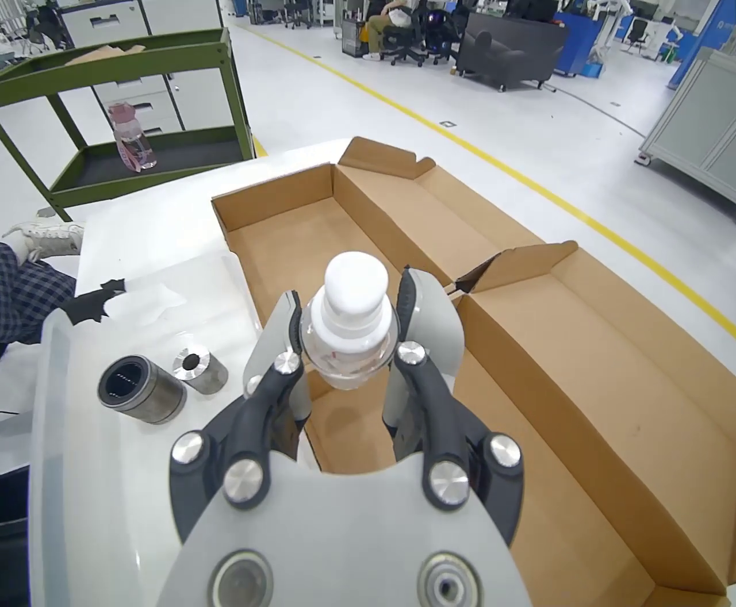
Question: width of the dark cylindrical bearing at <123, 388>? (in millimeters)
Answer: 54 mm

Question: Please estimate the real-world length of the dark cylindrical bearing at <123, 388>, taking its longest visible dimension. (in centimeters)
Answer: 8.1 cm

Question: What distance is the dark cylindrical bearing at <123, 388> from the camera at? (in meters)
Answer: 0.267 m

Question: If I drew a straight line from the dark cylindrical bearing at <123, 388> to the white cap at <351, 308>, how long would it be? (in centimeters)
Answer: 31.3 cm

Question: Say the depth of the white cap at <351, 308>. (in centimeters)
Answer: 7.9 cm

